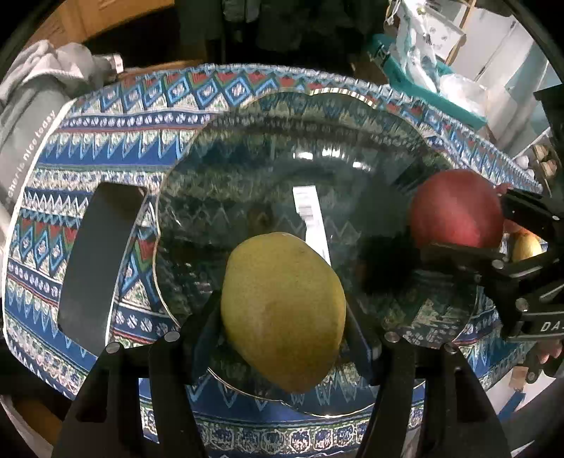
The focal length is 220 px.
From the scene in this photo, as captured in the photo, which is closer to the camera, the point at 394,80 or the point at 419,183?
the point at 419,183

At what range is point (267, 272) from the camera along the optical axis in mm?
85

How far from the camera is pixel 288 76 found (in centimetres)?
20.5

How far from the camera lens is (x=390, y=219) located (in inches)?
6.94

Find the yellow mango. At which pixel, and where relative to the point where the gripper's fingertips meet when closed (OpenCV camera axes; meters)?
(282, 310), offset (0.001, -0.007, -0.052)

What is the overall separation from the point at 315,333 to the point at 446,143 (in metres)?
0.272

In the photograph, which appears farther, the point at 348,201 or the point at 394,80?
the point at 394,80

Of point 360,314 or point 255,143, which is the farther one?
point 255,143

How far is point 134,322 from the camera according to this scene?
0.133 m

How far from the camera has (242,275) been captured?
88 millimetres

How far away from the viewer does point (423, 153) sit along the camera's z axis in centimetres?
15.3

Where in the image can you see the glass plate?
(246, 148)

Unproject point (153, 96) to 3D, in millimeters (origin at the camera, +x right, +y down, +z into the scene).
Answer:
(-151, -168, 184)

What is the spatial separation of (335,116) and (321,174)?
5.6cm

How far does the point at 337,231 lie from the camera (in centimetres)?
17.3

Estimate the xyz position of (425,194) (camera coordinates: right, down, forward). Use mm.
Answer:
(84, -25, 103)

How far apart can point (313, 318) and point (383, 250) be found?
0.120 metres

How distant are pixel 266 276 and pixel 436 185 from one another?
106 mm

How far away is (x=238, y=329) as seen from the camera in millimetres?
81
